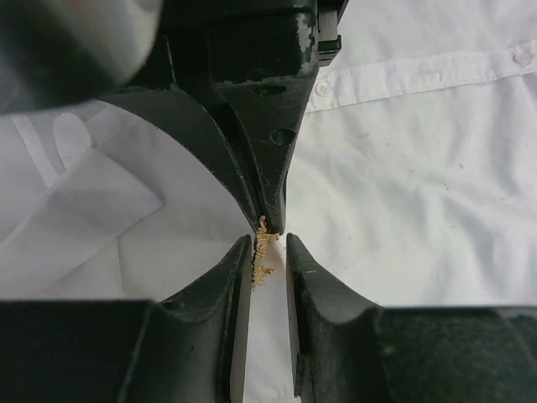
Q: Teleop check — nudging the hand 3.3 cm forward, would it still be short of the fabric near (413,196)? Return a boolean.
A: true
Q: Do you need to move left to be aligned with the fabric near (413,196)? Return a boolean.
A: false
